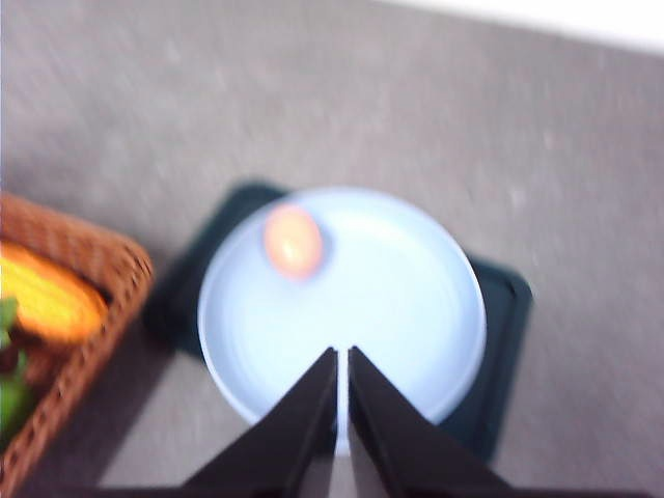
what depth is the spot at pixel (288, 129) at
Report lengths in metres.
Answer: 0.484m
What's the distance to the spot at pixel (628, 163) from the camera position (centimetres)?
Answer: 45.6cm
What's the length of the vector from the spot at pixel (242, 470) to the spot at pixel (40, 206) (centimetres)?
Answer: 43.8cm
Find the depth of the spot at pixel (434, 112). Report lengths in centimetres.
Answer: 50.0cm
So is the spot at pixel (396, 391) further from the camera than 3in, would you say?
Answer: yes
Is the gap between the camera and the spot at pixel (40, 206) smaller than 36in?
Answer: yes
